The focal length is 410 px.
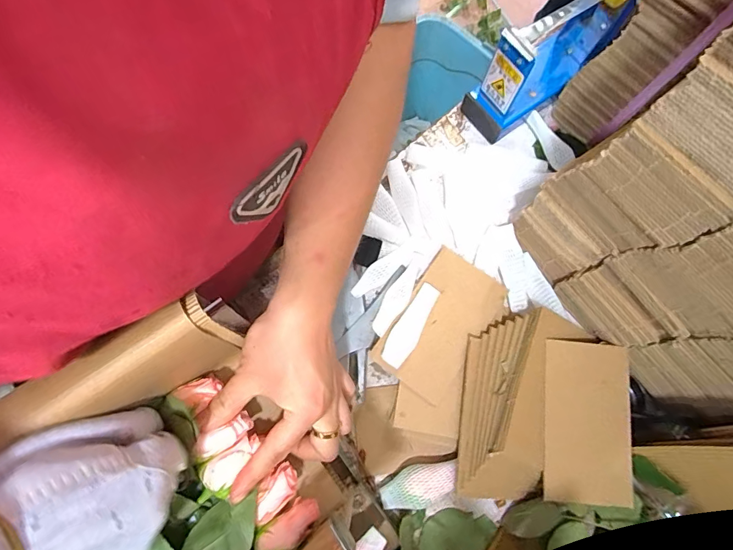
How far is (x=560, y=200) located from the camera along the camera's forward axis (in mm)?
341

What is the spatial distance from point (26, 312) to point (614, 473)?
43.1cm

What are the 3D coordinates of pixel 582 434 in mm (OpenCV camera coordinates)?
(195, 144, 364)

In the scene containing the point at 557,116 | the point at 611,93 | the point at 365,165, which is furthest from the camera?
the point at 557,116

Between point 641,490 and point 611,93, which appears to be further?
point 611,93

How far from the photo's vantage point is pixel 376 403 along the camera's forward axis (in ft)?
1.297

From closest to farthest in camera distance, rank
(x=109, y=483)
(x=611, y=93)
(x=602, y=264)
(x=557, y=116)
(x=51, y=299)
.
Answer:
(x=51, y=299) → (x=109, y=483) → (x=602, y=264) → (x=611, y=93) → (x=557, y=116)

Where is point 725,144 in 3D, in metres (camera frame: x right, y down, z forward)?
(0.190, -0.069, 0.214)

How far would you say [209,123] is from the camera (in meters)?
0.124

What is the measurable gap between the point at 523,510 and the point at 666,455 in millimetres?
127

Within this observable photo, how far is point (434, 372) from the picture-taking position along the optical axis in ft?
1.267

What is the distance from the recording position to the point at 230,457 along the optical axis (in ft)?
0.898

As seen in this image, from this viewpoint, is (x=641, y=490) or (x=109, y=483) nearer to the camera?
(x=109, y=483)

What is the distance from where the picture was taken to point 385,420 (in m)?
0.391

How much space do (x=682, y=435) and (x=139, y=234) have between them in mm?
409

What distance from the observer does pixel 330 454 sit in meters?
0.293

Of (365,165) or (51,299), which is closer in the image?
(51,299)

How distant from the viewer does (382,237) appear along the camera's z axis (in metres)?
0.424

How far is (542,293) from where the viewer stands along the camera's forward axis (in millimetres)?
417

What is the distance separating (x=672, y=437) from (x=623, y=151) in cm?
24.2

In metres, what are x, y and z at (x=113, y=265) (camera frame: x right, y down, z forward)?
(-0.084, -0.003, 0.135)

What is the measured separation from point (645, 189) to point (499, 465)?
0.245m

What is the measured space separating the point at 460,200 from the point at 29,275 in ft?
1.307
